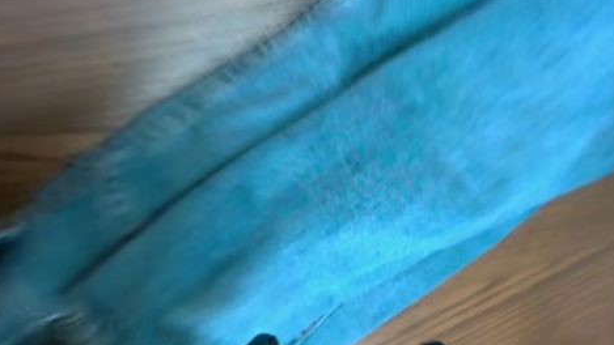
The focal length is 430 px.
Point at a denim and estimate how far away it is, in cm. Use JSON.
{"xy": [305, 188], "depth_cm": 24.6}
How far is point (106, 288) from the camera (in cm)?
22.1
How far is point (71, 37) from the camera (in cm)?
20.6
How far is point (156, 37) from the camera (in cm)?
22.1
